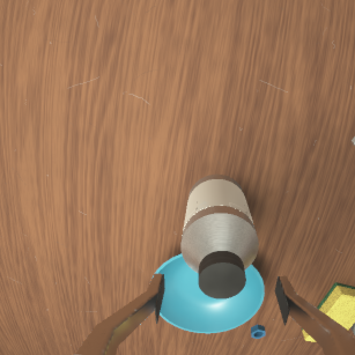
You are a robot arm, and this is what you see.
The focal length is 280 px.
Relative to my fingertips, how far to the side is the bottle, in millimeters? That's 1 millimeter left.
Does the sponge lie on the left-hand or right-hand side of the gripper? It's right for the sponge.
How far is the bowl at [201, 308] laterally from where the fingertips are, in millimeters? Approximately 13 millimeters left.
Give the two-axis move, ignoring depth, that centers the gripper on the nut. (in millimeters) Just 66 millimeters right and 192 millimeters down.
How far does the hand need to go straight ahead to be even with the nut, in millimeters? It's 133 millimeters.
How far must the end effector move forward until its tips are level with the bottle, in millimeters? 32 millimeters in the pointing direction.
